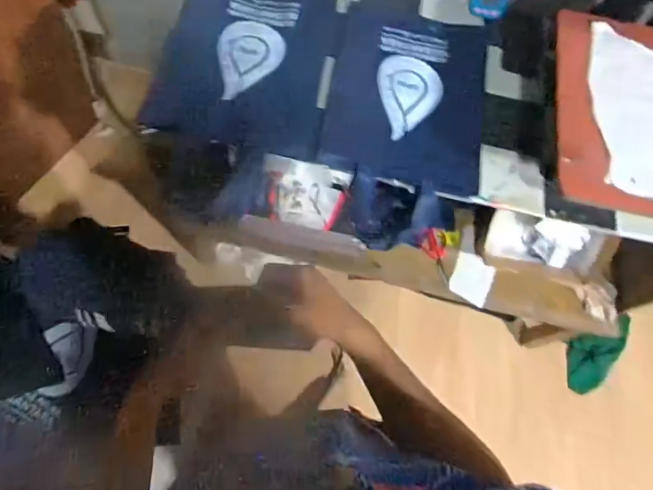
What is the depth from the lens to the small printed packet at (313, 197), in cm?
132.7
